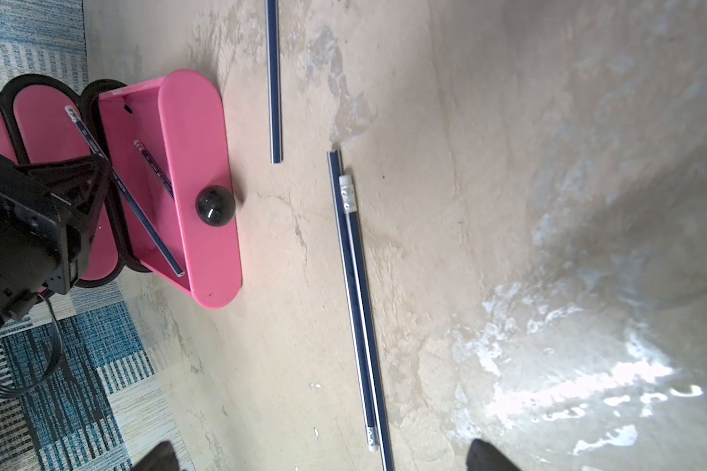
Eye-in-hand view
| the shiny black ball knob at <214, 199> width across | 3.0cm |
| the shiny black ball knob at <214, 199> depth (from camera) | 25.3cm |
